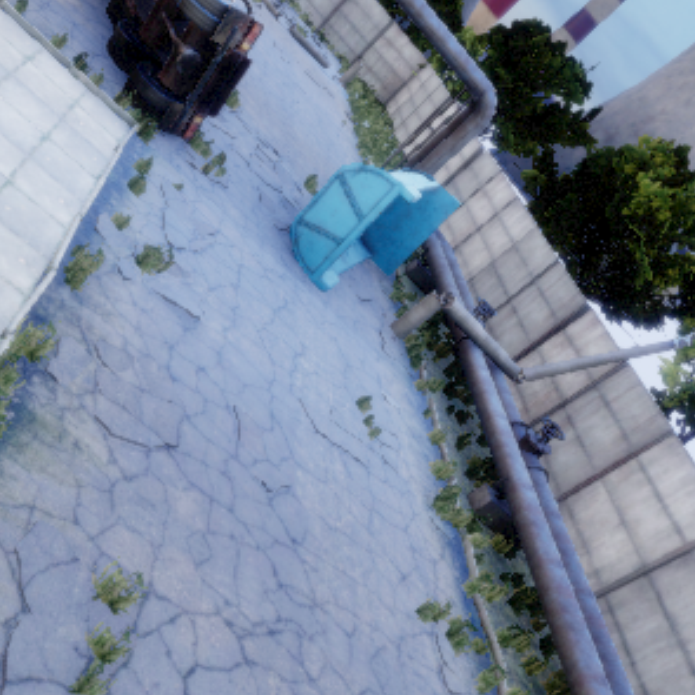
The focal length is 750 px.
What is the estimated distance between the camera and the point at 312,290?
664 inches

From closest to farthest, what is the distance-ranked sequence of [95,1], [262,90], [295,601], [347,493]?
[295,601]
[347,493]
[95,1]
[262,90]

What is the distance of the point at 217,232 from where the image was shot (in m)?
14.7

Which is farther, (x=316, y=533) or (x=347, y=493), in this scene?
(x=347, y=493)

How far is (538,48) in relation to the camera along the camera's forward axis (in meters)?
42.0

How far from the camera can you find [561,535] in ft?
49.9

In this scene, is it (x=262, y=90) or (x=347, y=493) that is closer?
(x=347, y=493)

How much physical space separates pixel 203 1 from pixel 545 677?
44.9 feet

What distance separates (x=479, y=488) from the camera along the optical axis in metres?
16.1

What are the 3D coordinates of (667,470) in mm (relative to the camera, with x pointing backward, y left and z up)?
(-17142, -6798, -2743)

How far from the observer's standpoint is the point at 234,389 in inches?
439

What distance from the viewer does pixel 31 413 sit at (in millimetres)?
7387

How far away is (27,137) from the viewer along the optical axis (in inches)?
436

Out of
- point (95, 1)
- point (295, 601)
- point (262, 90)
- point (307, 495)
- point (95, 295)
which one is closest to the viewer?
point (295, 601)

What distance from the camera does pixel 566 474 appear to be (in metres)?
19.1

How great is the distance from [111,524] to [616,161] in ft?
81.4

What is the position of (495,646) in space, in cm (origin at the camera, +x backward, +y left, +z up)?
(-1233, -237, -494)

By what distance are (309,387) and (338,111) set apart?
2503 cm

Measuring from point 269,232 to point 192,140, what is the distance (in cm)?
258

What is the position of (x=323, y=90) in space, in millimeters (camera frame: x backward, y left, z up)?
(-36461, 1345, 11736)

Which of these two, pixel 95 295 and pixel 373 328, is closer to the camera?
pixel 95 295

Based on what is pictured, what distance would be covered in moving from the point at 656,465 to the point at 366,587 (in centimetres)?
950

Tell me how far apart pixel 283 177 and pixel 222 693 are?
16045 millimetres
